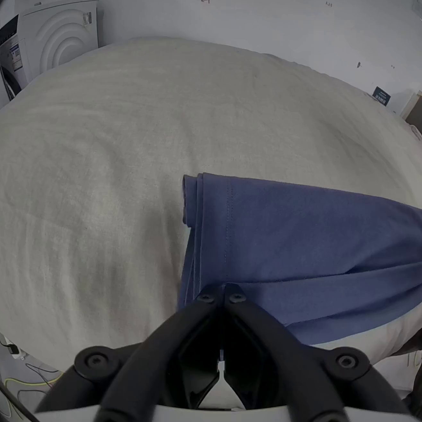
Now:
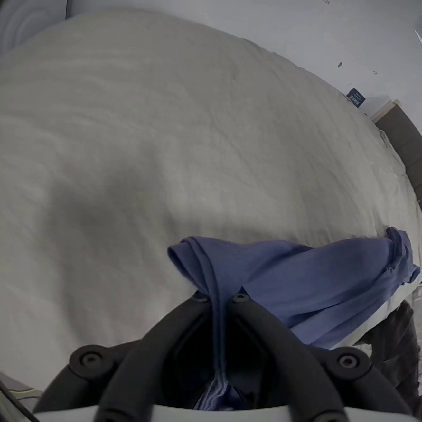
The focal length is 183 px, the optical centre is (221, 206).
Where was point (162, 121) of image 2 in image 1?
[192, 101]
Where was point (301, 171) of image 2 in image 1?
[330, 142]
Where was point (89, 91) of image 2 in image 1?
[129, 87]
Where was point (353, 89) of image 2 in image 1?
[377, 88]
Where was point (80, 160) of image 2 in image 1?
[120, 125]
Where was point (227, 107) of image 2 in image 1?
[250, 94]
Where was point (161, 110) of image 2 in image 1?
[191, 95]
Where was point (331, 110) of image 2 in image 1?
[357, 104]
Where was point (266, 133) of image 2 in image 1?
[289, 112]
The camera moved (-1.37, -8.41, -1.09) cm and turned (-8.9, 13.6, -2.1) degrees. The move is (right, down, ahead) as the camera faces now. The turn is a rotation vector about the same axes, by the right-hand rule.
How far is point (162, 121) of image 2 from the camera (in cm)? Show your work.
Match in image 1: (192, 101)
Lens distortion: too large to triangulate
Depth ≈ 21.1 cm
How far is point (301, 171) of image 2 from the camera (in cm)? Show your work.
Match in image 1: (330, 142)
Lens distortion: too large to triangulate
Depth ≈ 28.6 cm
